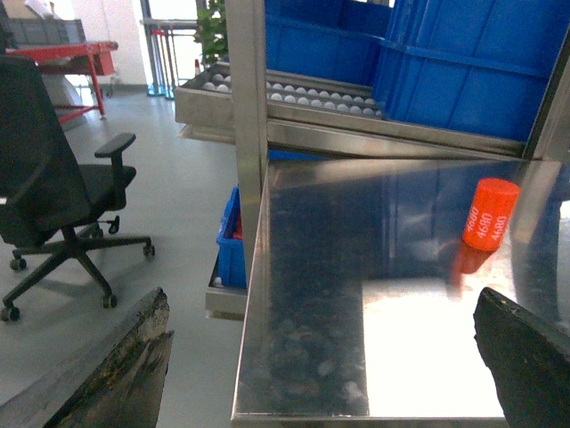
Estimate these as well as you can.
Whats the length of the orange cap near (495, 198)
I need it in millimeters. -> 91
